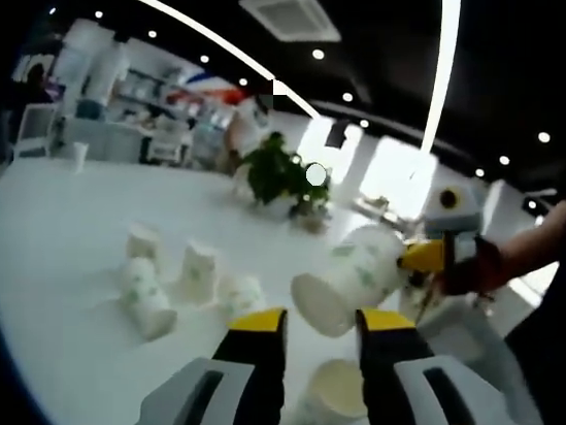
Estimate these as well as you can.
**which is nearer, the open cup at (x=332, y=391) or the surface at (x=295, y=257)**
open cup at (x=332, y=391)

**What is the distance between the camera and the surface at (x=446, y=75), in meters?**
1.616

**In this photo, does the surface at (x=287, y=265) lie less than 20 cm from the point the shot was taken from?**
no

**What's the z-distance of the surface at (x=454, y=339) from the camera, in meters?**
0.234

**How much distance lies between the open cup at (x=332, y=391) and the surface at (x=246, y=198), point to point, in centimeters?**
93.7

